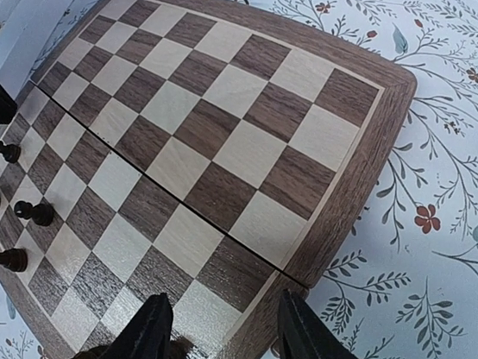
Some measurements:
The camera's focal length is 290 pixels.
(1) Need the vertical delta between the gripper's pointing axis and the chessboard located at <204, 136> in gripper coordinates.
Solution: 0.025 metres up
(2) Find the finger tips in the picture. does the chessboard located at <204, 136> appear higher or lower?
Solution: higher
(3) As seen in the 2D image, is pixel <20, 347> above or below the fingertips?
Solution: below
